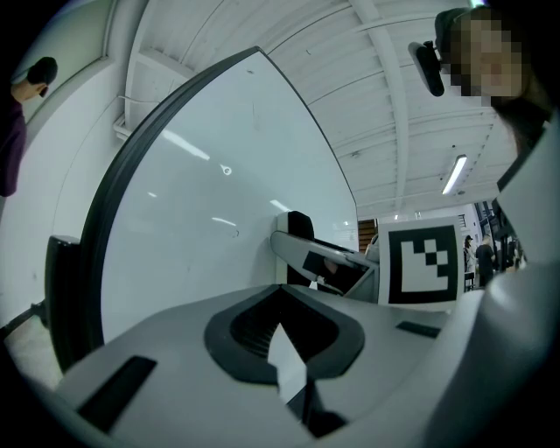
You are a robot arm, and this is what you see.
Find the depth of pixel (x=231, y=157). Estimated at 5.6 in.
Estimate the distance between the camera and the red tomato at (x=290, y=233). The camera can't see the red tomato from here.
what's the real distance pixel (x=194, y=145) to the board at (x=201, y=236) Just about 3.6 in.
